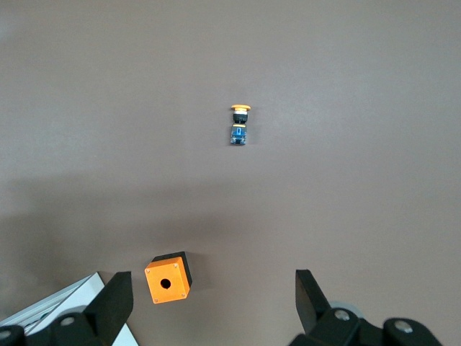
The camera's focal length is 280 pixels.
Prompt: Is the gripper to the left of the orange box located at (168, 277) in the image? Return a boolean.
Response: False

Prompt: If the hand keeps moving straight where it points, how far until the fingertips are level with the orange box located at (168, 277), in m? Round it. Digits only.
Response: 0.38

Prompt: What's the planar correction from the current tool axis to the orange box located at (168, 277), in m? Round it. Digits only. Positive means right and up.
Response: [-0.11, -0.19]

